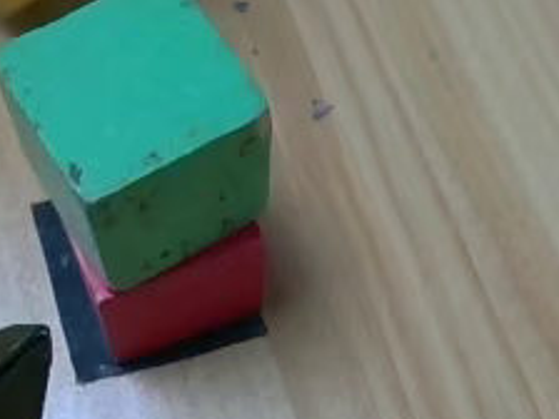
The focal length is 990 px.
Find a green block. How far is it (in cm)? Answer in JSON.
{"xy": [140, 115], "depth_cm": 18.1}
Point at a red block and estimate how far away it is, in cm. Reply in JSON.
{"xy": [213, 290], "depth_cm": 22.9}
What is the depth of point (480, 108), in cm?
28.0
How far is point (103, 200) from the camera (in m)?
0.175
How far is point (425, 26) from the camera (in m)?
0.292
